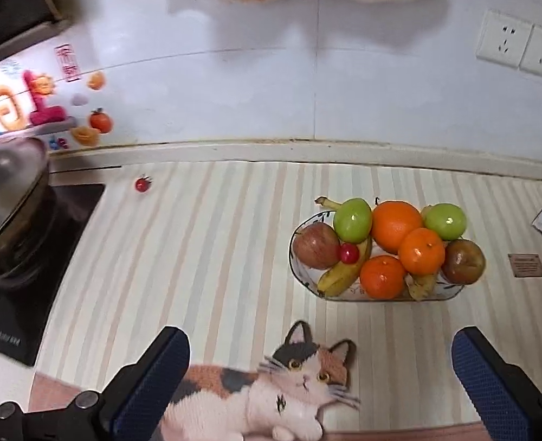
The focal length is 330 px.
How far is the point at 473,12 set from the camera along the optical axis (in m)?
0.37

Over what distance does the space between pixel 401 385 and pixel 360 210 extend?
0.24m

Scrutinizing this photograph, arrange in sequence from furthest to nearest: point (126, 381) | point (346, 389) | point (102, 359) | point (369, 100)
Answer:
point (369, 100) → point (102, 359) → point (346, 389) → point (126, 381)

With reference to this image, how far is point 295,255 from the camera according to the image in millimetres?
480

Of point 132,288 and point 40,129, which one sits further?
point 40,129

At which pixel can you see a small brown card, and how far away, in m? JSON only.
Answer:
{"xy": [526, 265], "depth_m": 0.451}

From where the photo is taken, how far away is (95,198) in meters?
0.64

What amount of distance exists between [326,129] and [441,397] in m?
0.49

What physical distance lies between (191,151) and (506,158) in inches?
26.15

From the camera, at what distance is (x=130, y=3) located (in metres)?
0.42

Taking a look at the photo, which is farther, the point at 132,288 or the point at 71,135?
the point at 71,135

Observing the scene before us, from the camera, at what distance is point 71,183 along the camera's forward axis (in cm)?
68.0

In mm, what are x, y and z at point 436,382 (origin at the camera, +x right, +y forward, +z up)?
(211, 358, -213)

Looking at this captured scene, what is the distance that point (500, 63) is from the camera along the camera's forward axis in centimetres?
42.1

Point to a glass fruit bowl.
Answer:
(303, 275)

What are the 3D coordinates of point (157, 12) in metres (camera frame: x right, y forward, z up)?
(-0.195, 0.442, 0.333)

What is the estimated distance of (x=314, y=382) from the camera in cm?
38.2

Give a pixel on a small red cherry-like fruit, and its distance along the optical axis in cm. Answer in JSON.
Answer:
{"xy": [348, 251], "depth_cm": 43.7}

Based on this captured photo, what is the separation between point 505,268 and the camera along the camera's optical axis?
0.45m

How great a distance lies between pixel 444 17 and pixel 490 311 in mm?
464
